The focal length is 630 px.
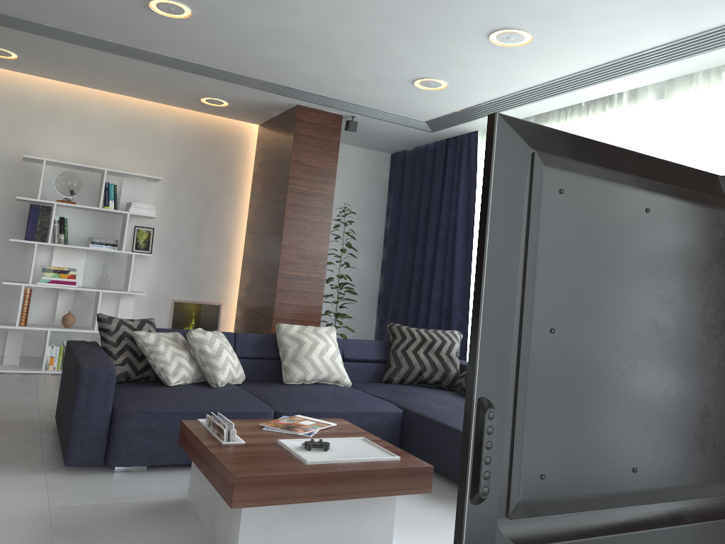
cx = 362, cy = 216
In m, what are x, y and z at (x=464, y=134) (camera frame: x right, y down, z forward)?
(0.99, -0.79, 6.05)

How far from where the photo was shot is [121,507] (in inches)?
102

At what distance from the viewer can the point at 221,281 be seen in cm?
635

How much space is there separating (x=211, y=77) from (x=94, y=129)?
1554 millimetres

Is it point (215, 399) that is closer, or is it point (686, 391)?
point (686, 391)

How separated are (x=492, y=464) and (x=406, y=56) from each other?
11.7ft

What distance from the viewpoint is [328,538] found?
2313 mm

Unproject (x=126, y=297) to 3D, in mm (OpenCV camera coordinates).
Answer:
(-2218, 760, 5873)

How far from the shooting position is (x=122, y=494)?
8.97 feet

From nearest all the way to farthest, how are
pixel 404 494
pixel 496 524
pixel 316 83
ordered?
1. pixel 496 524
2. pixel 404 494
3. pixel 316 83

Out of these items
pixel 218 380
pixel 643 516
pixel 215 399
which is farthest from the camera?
pixel 218 380

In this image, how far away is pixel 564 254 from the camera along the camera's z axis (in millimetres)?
966

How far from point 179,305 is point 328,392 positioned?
2704mm

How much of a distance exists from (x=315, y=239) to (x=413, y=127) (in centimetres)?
143

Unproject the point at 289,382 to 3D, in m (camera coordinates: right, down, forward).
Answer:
(-0.48, 1.08, 4.07)

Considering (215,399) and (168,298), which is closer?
(215,399)

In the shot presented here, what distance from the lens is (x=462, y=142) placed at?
6065 mm

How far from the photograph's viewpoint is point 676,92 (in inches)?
162

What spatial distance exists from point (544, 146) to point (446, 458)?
2.81 meters

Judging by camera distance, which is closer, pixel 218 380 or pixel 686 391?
pixel 686 391

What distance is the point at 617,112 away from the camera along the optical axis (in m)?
4.54

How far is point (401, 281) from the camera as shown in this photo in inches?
264

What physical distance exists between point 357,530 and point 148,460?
123 centimetres
